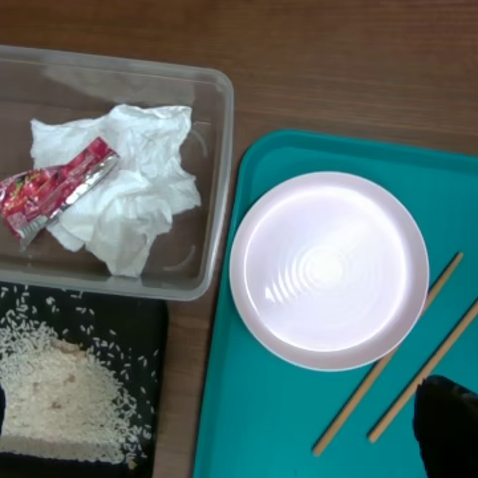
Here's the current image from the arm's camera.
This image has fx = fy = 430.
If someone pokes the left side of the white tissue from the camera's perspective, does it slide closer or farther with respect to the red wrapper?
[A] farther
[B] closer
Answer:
A
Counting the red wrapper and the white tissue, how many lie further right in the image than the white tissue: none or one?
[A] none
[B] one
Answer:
A
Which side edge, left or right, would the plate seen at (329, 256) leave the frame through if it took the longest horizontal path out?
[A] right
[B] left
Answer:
B
